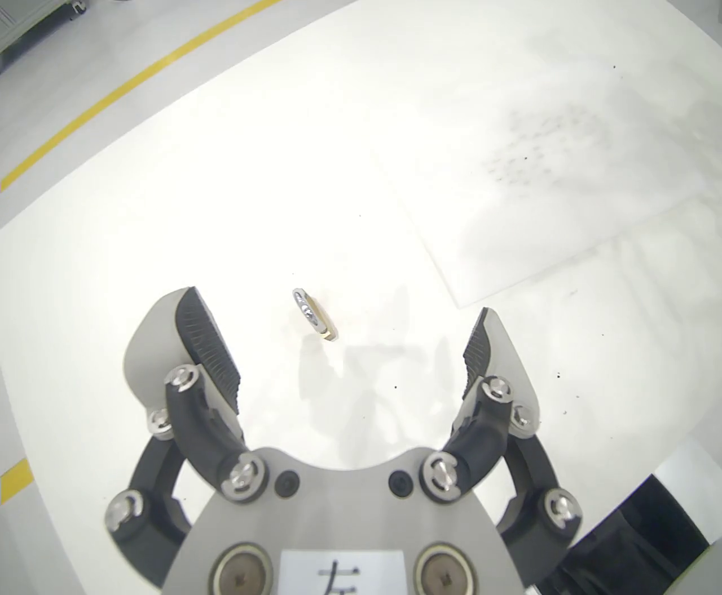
1. Identify whichever of the small brass padlock seen at x=315, y=315 and point x=272, y=28 lies farther from the camera.
point x=272, y=28
2. how far away is the white tabletop seen at x=394, y=141 from the camera in this shot
No need to be exact.
275 mm
3. How far off is point x=546, y=81 from whoever took this picture? No need to be exact.
273 mm
4. Next, the distance between point x=80, y=515 and point x=557, y=42. No need to be exact.
722 mm
5. Tell me the distance between the camera and point x=174, y=48. No need to be exact.
1362 mm
6. how far apart the white tabletop seen at x=394, y=141 and point x=601, y=430
No need to be exact.
324 mm
7. depth of point x=557, y=42
No need to be exact.
284 mm
8. Is point x=104, y=489 more than 460 mm from where the picture was taken?
no
